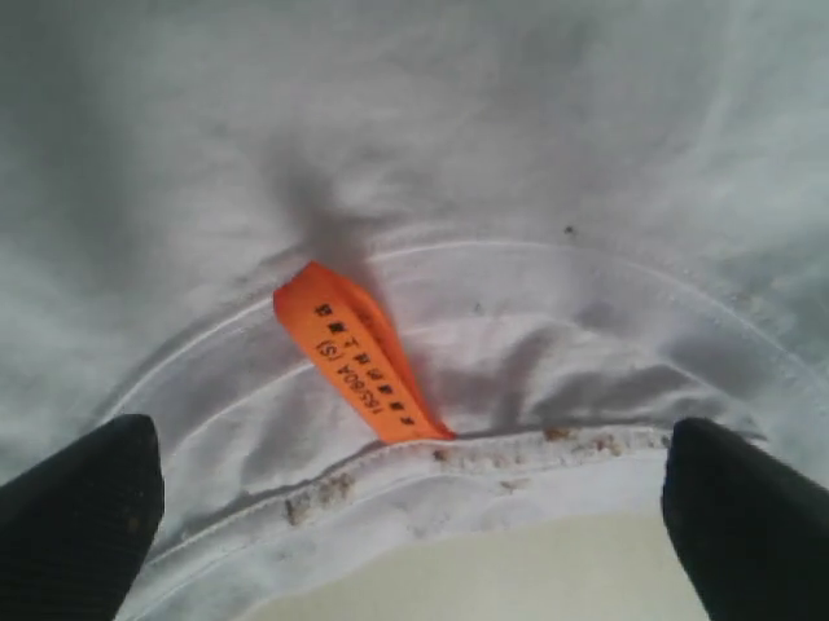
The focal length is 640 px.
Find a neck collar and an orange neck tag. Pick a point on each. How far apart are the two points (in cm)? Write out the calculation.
Neck collar: pixel (517, 454), depth ≈ 14.2 cm
Orange neck tag: pixel (356, 351), depth ≈ 12.6 cm
Difference across the image ≈ 4.2 cm
Depth difference = 14.2 - 12.6 = 1.6 cm
Straight-line distance = √(difference across the image² + depth difference²) = √(4.2² + 1.6²) = 4.5 cm
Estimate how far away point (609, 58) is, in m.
0.124
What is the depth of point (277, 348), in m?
0.140
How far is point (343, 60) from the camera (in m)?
0.125
